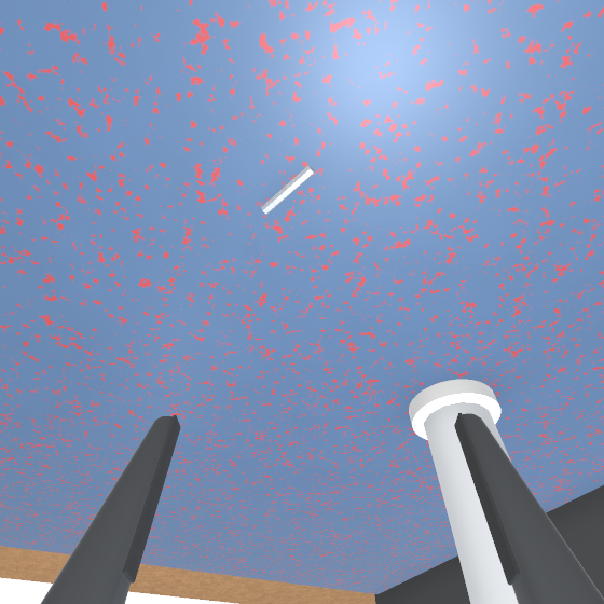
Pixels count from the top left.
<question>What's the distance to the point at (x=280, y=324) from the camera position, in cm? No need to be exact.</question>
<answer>34</answer>
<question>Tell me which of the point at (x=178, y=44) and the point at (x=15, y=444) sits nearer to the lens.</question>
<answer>point at (x=178, y=44)</answer>
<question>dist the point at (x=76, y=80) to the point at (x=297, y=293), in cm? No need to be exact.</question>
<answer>20</answer>
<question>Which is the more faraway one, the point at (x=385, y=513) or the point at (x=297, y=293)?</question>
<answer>point at (x=385, y=513)</answer>
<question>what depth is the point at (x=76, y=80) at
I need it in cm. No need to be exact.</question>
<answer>22</answer>
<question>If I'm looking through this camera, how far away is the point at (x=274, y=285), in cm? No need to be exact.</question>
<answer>31</answer>
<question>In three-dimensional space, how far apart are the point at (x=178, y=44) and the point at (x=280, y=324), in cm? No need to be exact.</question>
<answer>21</answer>
